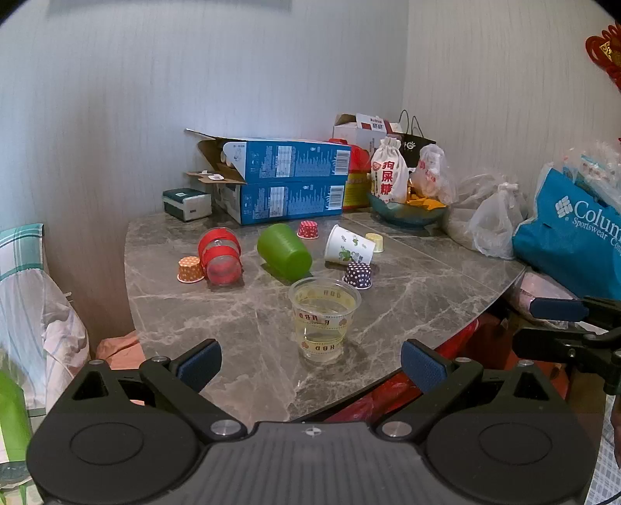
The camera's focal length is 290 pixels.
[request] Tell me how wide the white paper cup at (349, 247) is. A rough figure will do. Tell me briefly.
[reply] Around 58 millimeters, I'd say.
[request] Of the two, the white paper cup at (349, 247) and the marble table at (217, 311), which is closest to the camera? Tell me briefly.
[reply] Going with the marble table.
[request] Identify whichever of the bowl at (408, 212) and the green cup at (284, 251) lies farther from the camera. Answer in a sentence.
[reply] The bowl is deeper.
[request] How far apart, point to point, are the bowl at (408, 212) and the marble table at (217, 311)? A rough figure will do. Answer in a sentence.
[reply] I'd say 543 millimeters.
